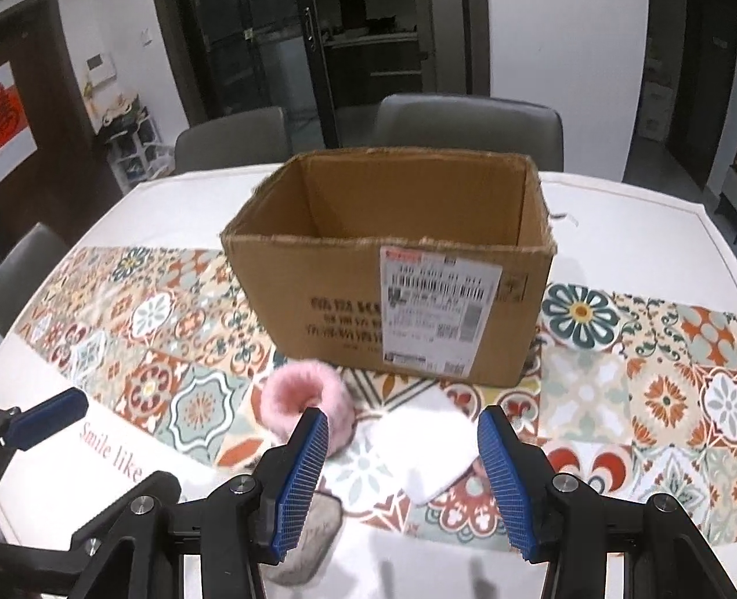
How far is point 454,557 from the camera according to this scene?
0.200 metres

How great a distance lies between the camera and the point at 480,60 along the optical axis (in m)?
1.056

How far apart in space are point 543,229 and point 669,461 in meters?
0.233

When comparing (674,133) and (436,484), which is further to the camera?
(674,133)

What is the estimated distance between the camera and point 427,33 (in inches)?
48.26

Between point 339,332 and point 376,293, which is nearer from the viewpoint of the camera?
point 376,293

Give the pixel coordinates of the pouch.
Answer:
[304, 545]

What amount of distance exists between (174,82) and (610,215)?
2021 mm

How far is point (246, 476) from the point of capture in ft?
0.262

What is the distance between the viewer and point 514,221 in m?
0.319

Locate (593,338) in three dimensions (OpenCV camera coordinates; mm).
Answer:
(223, 36, 304)

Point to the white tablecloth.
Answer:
(629,211)

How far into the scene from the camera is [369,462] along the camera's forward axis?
10.46 inches

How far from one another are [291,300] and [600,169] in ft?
4.718

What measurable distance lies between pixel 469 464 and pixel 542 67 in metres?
1.332

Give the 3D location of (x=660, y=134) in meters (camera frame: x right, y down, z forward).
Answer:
(2.624, -1.600, 2.207)

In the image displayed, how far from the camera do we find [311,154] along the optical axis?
0.333 metres

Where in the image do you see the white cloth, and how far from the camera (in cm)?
(426,449), 26.0 cm

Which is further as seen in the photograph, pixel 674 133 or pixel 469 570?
pixel 674 133

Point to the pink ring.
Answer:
[304, 400]

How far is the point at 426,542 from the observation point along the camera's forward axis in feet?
0.697
